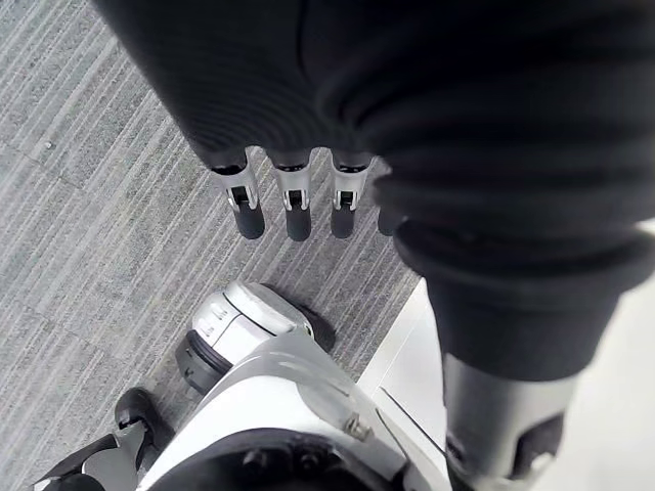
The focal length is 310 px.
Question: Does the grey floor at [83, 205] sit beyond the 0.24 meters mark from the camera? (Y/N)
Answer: Y

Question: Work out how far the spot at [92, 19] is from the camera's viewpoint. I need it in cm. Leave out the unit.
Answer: 50.7

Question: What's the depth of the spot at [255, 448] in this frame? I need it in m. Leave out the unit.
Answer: 0.078

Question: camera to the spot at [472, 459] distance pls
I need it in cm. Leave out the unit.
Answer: 8.5

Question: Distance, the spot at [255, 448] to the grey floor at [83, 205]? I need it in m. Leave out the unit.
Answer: 0.608

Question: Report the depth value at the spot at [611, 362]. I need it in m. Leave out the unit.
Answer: 0.235

